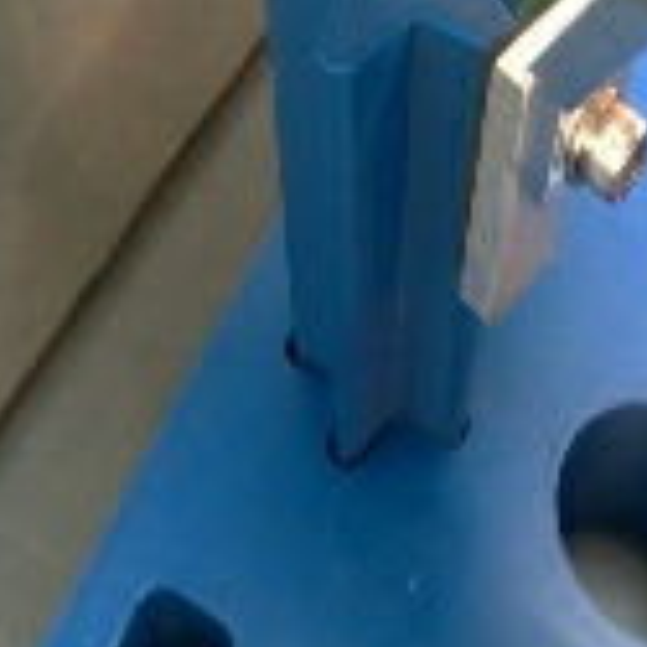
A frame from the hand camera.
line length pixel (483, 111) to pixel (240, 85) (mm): 209
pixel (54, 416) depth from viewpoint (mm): 253
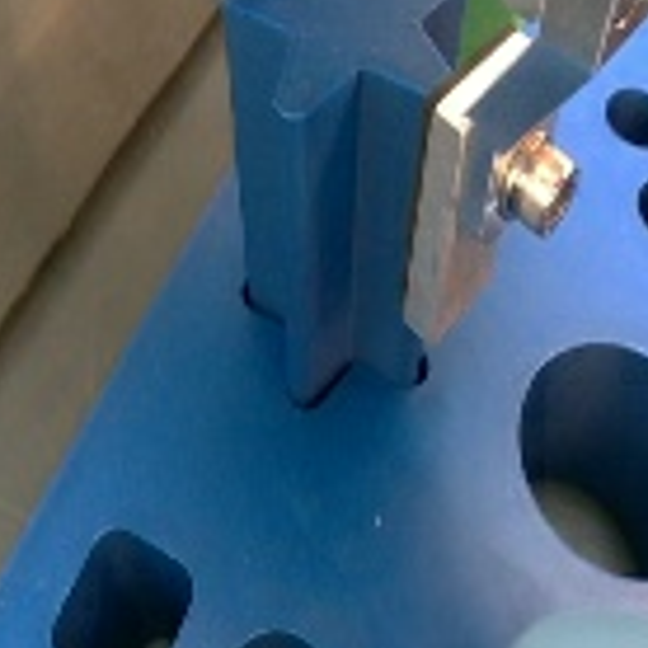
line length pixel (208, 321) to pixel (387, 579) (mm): 65
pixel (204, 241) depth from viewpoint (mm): 190
